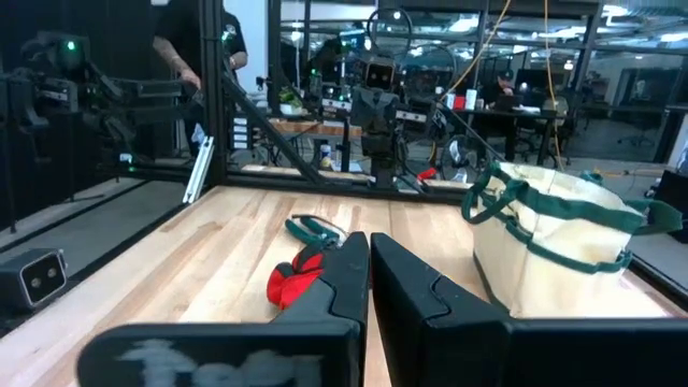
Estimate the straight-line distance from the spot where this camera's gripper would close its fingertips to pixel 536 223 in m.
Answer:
0.286

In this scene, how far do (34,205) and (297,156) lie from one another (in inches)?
105.64

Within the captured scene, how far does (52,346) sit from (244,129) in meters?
0.578

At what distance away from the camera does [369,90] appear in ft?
1.910

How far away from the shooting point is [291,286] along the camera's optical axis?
1.131 feet

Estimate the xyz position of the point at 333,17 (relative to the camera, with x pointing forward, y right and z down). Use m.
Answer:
(2.917, -0.076, -1.455)

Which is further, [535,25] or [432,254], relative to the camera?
[535,25]

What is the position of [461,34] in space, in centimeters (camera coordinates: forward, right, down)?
(347.4, 118.7, -156.3)

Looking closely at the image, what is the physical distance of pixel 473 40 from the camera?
11.450ft

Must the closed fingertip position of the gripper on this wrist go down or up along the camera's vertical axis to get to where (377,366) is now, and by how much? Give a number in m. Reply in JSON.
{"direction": "down", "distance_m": 0.139}

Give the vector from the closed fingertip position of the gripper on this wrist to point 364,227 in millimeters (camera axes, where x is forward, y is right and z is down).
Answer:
(496, 27, 43)

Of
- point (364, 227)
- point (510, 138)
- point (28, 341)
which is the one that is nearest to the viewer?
point (28, 341)

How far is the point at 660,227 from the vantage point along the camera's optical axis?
34.6 centimetres

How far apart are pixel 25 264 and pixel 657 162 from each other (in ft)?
17.982

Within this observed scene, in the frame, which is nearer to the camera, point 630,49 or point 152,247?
point 152,247

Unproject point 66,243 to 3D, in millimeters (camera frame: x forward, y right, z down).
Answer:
(2114, -1691, 319)

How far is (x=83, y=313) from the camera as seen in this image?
355 mm

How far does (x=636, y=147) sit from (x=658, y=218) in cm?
495.4

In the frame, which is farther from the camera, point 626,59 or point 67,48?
point 626,59

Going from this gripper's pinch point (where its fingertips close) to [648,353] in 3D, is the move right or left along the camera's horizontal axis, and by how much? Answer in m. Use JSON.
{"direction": "right", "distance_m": 0.020}

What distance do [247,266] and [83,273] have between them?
0.638ft

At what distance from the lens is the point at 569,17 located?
356.6cm

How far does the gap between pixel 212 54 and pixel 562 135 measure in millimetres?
4511

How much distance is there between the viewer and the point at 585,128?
4.151 m

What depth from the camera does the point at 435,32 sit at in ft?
11.413

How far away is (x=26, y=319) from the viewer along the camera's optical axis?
340mm

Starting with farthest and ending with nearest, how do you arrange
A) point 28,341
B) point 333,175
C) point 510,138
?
1. point 510,138
2. point 333,175
3. point 28,341
